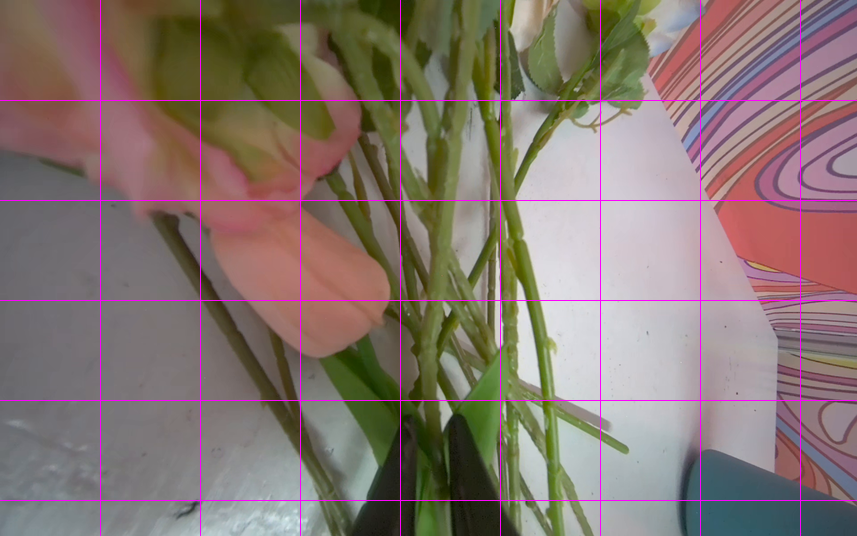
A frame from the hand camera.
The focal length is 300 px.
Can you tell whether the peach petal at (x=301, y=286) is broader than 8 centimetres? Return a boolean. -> false
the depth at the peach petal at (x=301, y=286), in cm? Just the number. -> 7.5
